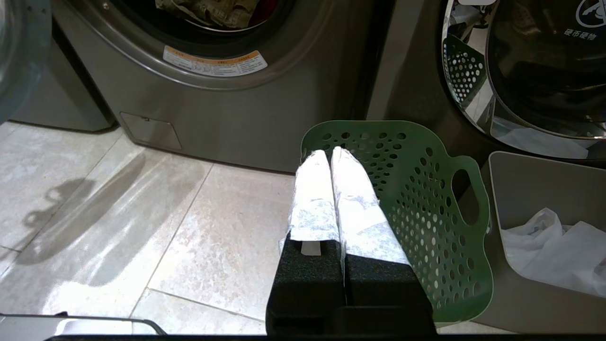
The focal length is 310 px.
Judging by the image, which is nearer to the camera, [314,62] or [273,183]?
[314,62]

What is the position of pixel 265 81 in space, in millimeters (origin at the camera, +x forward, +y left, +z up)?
(662, 83, 196)

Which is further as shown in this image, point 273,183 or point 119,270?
point 273,183

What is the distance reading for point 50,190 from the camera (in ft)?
2.899

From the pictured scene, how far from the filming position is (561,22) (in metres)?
0.423

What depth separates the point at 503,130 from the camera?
57.0 centimetres

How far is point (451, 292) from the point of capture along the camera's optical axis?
0.554m

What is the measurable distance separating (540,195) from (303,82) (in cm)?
57.5

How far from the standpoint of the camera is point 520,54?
1.533 feet

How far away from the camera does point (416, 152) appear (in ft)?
2.183

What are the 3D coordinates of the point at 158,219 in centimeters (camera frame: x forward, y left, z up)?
(84.5, 40.5, -13.0)

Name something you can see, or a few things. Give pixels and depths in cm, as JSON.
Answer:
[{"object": "grey bin", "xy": [535, 199], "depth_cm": 67.3}]

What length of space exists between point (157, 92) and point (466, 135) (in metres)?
0.725

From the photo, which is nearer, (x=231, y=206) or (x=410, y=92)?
(x=410, y=92)

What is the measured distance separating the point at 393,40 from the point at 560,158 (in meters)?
0.404

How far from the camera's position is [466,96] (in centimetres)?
54.5

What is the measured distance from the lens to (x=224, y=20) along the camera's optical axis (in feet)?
2.353

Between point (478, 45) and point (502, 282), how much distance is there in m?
0.425
